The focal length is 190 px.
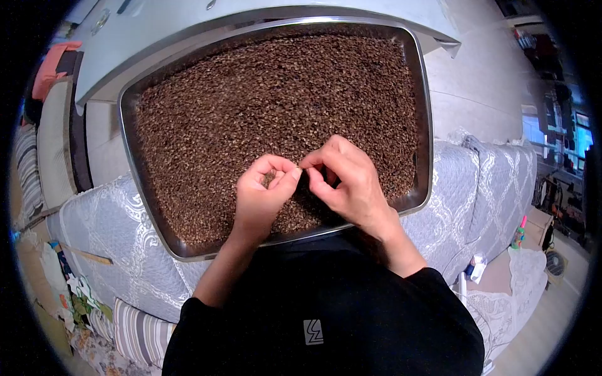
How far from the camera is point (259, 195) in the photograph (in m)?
0.233

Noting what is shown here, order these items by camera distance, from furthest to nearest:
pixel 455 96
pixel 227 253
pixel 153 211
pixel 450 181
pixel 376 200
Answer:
1. pixel 455 96
2. pixel 450 181
3. pixel 153 211
4. pixel 227 253
5. pixel 376 200

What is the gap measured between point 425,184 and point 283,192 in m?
0.311

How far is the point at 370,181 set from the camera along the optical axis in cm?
21.5

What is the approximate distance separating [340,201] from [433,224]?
1.509ft

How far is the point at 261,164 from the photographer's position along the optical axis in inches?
9.88

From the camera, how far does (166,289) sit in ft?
1.529

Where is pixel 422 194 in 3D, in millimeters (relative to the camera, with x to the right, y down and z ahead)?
(257, 5, 361)

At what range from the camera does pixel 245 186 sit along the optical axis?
9.52 inches

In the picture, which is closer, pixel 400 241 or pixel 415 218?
pixel 400 241

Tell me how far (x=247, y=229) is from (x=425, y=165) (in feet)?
1.178

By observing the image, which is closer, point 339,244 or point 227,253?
point 227,253

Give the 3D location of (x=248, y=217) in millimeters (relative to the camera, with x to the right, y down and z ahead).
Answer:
(-68, 31, 233)

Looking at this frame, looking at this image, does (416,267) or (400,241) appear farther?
(416,267)

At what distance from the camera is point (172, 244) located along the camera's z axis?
1.103 ft

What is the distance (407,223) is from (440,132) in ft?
2.267

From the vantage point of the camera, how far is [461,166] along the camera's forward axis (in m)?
0.464

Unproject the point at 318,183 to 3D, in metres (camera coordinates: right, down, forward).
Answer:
(0.020, -0.012, 0.245)

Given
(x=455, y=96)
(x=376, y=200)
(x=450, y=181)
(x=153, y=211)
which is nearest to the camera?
(x=376, y=200)

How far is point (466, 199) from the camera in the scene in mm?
489

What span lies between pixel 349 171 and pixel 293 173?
0.072 meters

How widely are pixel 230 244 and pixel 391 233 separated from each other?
0.731 ft

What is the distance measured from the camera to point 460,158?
1.533 ft
